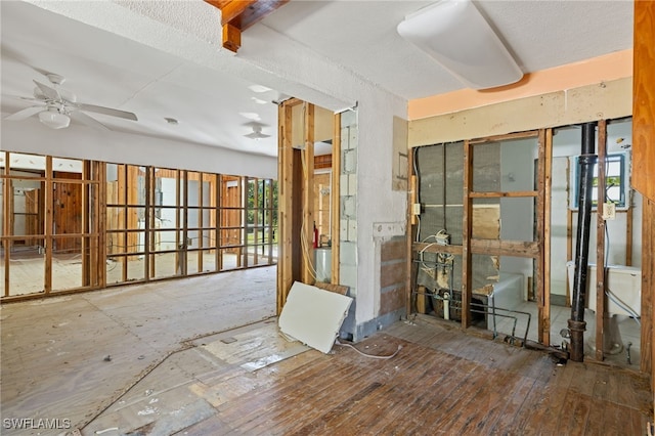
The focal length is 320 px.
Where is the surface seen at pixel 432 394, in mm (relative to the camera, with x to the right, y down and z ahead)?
(734, 1235, 2260)

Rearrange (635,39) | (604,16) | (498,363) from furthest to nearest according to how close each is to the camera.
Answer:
(498,363)
(604,16)
(635,39)

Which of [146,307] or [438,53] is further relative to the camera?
[146,307]

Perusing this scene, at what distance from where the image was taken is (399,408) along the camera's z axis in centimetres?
209

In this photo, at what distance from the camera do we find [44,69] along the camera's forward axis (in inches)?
124

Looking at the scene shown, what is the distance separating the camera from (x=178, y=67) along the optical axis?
3.11 metres

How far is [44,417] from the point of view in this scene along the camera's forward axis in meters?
2.00

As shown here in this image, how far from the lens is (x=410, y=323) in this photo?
3660 millimetres

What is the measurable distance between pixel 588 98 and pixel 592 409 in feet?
7.79

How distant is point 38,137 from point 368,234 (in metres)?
5.15

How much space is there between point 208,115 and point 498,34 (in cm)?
375

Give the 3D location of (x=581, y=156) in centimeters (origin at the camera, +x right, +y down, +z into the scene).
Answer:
(218, -53, 277)

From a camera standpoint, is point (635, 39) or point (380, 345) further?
point (380, 345)

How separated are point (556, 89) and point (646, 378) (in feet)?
7.92

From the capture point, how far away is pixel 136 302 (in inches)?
182

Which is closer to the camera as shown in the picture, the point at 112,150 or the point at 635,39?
the point at 635,39

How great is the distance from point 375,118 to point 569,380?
278 centimetres

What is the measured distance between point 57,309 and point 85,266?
139 cm

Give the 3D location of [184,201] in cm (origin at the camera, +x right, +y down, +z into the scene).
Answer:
(-285, -34, 645)

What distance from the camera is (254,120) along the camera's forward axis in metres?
4.93

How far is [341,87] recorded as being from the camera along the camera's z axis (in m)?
2.92

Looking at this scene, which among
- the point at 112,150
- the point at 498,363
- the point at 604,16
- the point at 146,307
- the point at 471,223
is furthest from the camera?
the point at 112,150

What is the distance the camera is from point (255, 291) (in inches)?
211
